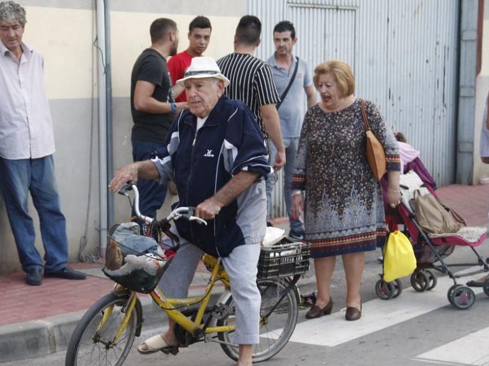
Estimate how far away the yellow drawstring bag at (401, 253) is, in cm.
714.1
